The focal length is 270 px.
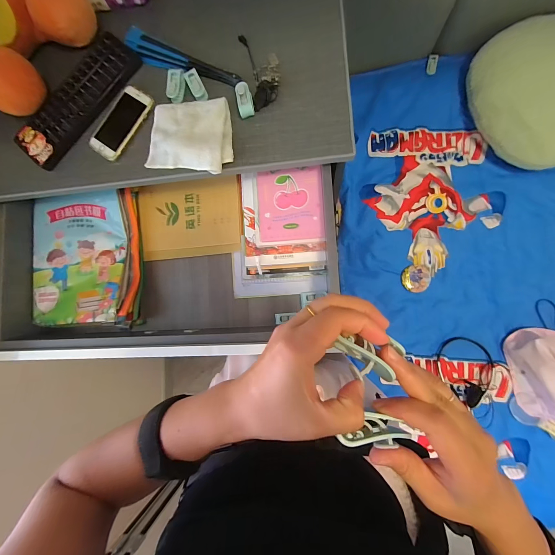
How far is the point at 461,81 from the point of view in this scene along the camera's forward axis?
73.0 cm

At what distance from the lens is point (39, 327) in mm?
648

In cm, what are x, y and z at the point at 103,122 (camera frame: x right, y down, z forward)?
(-32.9, -29.3, 52.0)

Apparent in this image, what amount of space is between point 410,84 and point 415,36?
110 millimetres

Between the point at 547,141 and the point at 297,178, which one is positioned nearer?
the point at 297,178

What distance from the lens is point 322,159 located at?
474 millimetres

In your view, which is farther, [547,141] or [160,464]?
[547,141]

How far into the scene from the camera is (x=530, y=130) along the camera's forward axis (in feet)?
2.01

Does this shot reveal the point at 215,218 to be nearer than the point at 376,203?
Yes

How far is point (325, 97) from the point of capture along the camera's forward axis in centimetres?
47.1

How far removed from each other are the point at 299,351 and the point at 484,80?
849mm

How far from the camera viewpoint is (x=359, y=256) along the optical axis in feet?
2.44

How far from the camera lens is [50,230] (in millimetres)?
636

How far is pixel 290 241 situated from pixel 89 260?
1.531 ft

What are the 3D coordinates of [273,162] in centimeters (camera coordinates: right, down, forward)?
(-0.6, -20.3, 48.4)

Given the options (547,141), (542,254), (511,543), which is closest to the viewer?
(511,543)

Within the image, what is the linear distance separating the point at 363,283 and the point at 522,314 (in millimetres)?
385

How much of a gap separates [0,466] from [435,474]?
829 mm

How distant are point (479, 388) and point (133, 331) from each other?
0.85m

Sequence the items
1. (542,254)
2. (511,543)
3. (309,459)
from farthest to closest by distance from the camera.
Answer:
(542,254), (309,459), (511,543)

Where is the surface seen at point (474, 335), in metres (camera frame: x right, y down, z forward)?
(0.493, 0.145, 0.689)

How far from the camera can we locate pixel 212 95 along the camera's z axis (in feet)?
1.63

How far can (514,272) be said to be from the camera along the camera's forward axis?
0.70 meters
